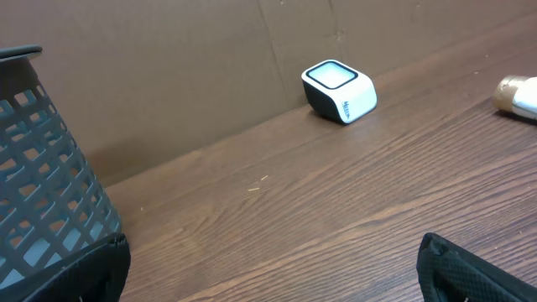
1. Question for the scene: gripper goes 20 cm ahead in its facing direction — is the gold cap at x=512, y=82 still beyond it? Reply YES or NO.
YES
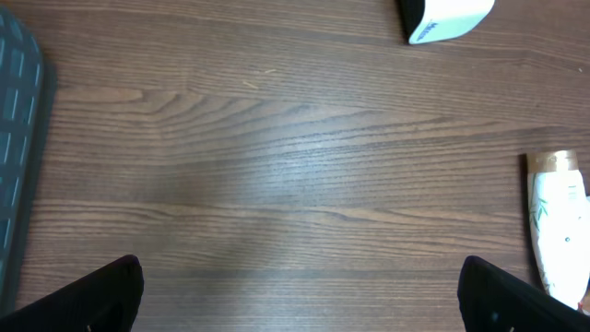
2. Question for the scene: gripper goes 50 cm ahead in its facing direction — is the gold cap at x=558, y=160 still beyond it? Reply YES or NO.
NO
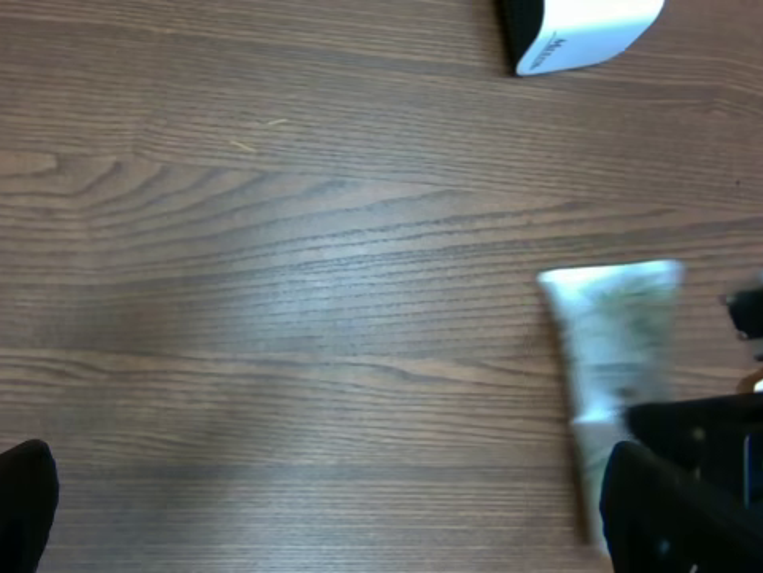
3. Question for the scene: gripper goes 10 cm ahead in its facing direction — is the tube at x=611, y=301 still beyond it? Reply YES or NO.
YES
